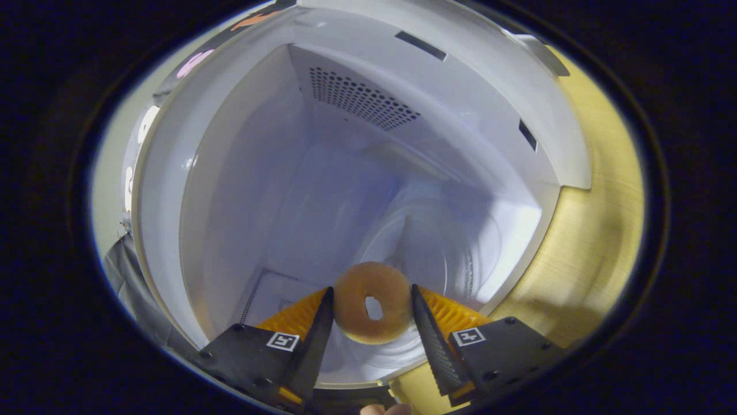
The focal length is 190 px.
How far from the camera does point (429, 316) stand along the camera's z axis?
84mm

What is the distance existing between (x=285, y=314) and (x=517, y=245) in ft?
0.52

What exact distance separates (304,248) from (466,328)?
283 millimetres

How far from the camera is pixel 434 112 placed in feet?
0.22

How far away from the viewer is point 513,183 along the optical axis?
8.7cm

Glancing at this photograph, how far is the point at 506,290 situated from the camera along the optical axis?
10.2 centimetres

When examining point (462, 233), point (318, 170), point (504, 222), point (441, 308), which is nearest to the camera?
point (441, 308)

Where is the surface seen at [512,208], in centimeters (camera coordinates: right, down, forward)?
(10.9, -0.2, 11.1)

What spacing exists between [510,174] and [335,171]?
0.853 ft

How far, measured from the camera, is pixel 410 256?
19.3 cm

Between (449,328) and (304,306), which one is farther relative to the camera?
(304,306)

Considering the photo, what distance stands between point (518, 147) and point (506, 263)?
0.09 m

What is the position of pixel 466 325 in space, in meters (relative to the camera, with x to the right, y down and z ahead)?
(0.051, 0.068, 0.069)

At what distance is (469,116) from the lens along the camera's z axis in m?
0.06

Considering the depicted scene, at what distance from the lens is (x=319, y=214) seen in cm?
30.5

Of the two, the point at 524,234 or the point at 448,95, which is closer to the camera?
the point at 448,95

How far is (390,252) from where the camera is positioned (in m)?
0.23

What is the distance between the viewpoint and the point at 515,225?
0.343ft

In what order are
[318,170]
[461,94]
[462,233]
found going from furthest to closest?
[318,170], [462,233], [461,94]

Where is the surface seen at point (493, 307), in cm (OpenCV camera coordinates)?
(10.2, 8.9, 10.6)

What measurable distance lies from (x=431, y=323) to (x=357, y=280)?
0.06 metres

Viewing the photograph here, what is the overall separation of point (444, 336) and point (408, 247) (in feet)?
0.46

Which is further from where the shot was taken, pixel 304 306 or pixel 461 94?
pixel 304 306
